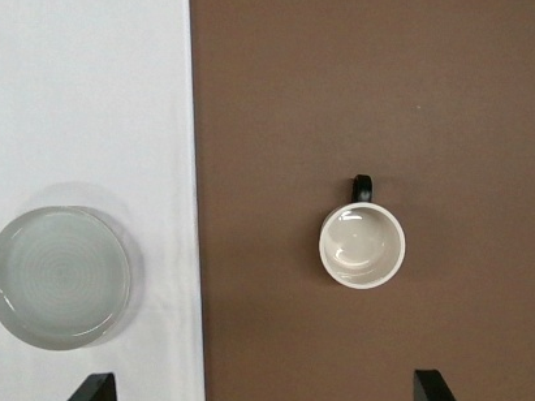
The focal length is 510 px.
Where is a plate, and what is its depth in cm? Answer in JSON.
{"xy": [56, 263], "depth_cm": 64.3}
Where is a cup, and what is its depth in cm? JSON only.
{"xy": [361, 240], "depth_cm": 63.7}
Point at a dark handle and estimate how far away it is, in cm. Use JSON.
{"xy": [363, 185], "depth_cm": 60.6}
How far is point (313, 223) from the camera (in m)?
0.646
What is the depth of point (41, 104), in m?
0.642
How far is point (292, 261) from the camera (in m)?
0.647
